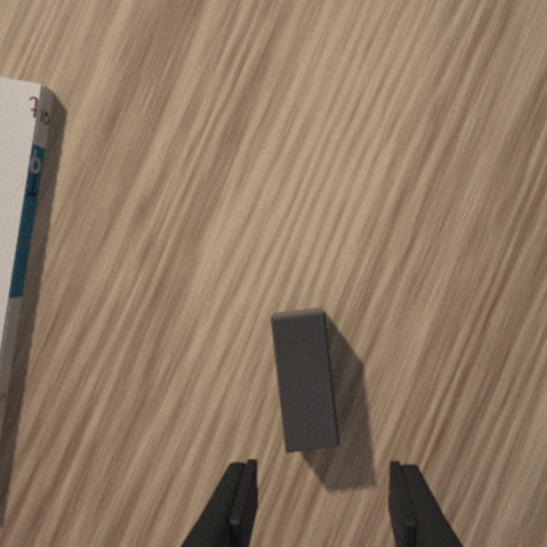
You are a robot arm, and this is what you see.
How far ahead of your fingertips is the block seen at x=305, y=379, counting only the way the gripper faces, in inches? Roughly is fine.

Around 5 inches.

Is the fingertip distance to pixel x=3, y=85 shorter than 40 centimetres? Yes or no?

Yes.

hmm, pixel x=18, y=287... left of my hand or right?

Left.

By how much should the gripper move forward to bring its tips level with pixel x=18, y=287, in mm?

Around 135 millimetres.

